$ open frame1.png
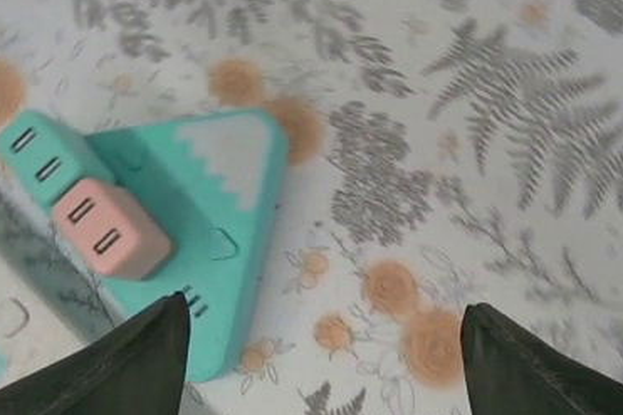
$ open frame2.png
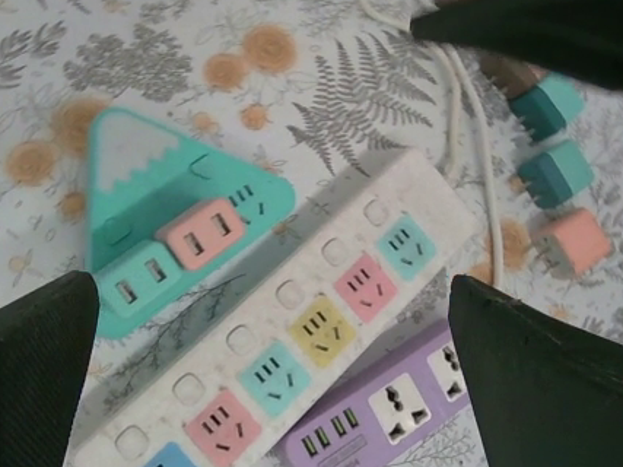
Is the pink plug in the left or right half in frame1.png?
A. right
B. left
B
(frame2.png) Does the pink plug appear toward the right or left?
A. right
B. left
B
